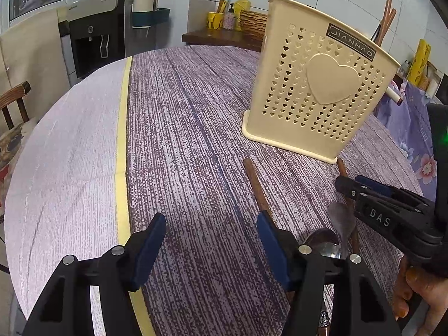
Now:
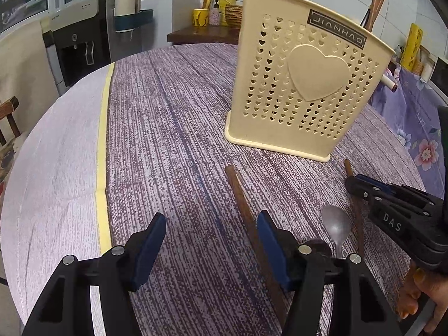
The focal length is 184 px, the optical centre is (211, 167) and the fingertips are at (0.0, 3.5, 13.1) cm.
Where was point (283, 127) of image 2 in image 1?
[297, 127]
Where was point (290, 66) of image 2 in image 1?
[308, 72]
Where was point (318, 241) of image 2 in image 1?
[327, 232]
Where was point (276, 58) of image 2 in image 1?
[297, 63]
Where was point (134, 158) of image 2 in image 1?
[155, 145]
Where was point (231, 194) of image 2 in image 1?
[249, 184]
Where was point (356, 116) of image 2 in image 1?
[362, 123]
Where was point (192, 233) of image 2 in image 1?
[212, 217]
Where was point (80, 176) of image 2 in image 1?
[99, 159]
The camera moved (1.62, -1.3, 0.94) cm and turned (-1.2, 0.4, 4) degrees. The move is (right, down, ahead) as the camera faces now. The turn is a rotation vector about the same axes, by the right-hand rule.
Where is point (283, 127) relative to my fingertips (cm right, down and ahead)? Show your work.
Match in image 1: (297, 127)
Lens distortion: too large to triangulate
Depth ≈ 16.7 cm
Right of the camera ≈ 7.0 cm
Down from the camera ≈ -3.9 cm
From the fingertips = (right, down, depth) − fingertips = (7.0, -3.9, 16.7) − (0.0, 3.5, 13.1) = (7.0, -7.4, 3.6) cm
Between the fingers? no
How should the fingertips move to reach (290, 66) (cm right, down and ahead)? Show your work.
Match in image 1: (308, 72)
Lens distortion: too large to triangulate
Depth ≈ 11.6 cm
Right of the camera ≈ 6.1 cm
Down from the camera ≈ -7.7 cm
From the fingertips = (right, down, depth) − fingertips = (6.1, -7.7, 11.6) − (0.0, 3.5, 13.1) = (6.1, -11.2, -1.5) cm
Between the fingers? no
